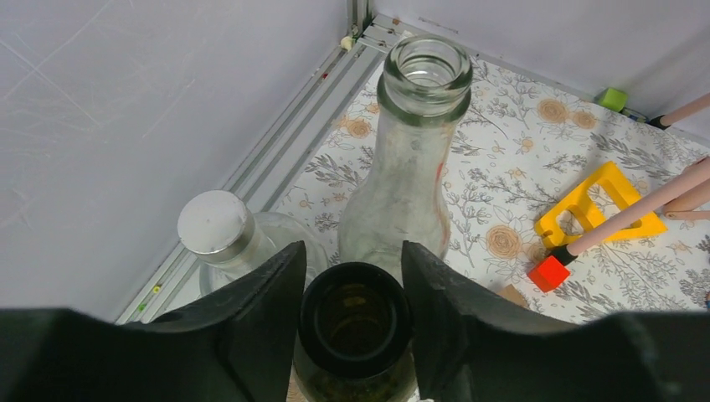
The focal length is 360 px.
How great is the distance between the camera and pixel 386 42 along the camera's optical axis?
1.781 ft

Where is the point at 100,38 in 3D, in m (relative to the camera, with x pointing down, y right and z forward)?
(-0.120, -0.185, 0.257)

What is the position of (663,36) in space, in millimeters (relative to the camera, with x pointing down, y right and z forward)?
(-186, 340, 394)

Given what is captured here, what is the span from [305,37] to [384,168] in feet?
1.32

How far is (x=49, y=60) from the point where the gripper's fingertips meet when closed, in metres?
0.25

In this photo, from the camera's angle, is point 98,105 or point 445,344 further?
point 98,105

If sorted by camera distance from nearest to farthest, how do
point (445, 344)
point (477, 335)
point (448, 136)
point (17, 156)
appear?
1. point (477, 335)
2. point (445, 344)
3. point (448, 136)
4. point (17, 156)

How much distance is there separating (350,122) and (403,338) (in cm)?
39.4

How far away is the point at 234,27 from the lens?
1.193 feet

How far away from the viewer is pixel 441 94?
4.33 inches

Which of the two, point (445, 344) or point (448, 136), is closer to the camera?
point (445, 344)

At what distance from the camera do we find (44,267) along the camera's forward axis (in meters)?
0.30

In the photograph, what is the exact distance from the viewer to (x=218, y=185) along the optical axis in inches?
18.52

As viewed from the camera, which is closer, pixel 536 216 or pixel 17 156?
pixel 17 156

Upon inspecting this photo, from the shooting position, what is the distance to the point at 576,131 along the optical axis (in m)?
0.46

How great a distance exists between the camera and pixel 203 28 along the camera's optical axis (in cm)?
33.3

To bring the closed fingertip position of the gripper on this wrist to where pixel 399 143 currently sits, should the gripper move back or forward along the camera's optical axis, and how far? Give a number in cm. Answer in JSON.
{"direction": "back", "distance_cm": 2.0}

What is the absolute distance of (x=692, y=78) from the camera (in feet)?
1.36

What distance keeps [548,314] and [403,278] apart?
0.30 m

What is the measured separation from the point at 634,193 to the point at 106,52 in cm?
53.0

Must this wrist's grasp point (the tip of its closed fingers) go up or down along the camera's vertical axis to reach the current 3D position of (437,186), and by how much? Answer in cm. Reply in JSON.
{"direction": "up", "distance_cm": 2.7}

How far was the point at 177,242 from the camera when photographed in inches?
17.81

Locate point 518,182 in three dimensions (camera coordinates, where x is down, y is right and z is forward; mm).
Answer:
(-26, 193, 428)

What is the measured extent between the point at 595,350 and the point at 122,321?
48.6 centimetres

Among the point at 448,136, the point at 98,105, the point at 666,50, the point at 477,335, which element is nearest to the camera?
the point at 477,335

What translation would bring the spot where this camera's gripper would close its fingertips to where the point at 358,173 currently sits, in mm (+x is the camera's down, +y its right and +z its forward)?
(-57, 5, 289)

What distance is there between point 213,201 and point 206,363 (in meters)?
0.13
